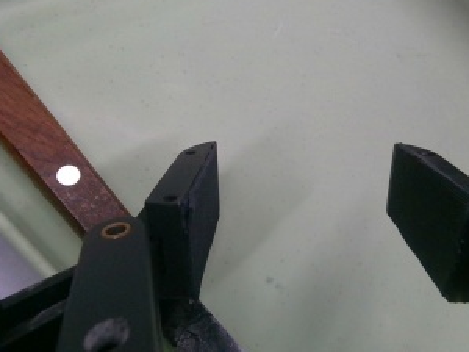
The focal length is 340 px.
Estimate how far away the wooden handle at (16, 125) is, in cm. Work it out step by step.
Actual span: about 1.4 cm
Opposite edges: (1, 138), (42, 105)
Span in pixels = sqrt((42 - 1)^2 + (138 - 105)^2) = 53 px
Depth = focal length * actual span / span in pixels = 340 * 1.4 / 53 = 9.0 cm
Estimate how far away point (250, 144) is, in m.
0.137
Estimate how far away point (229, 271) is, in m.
0.113
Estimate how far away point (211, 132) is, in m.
0.131
